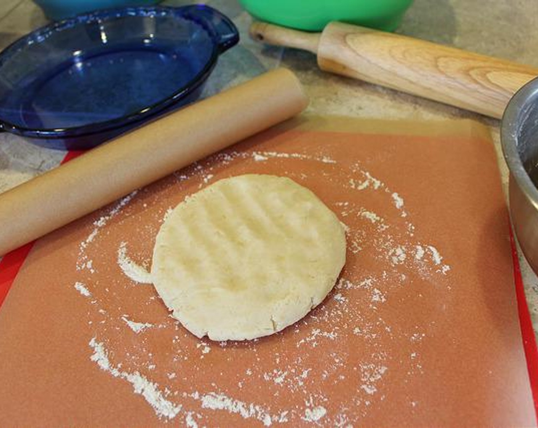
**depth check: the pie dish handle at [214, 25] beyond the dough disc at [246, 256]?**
Yes.

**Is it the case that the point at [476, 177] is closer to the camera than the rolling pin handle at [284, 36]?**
Yes.

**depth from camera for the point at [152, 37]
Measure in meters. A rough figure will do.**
0.92 m.

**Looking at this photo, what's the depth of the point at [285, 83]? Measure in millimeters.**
810 mm.

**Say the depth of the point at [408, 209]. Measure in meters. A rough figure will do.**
0.75 m.

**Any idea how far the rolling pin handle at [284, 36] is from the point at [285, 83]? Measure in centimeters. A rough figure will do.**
13 cm.

